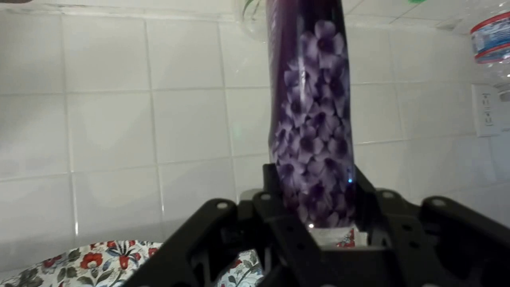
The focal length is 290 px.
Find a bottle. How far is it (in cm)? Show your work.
Location: (312, 99)
Endpoints: (271, 116), (350, 111)
Size in pixels = sqrt((350 - 271)**2 + (116 - 111)**2) = 79 px
Real size ~ 3.7 cm
Distance from the camera = focal length * real size / size in pixels = 290 * 3.7 / 79 = 13.6 cm
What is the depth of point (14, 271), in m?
0.37
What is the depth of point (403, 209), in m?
0.11
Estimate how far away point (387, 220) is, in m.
0.10
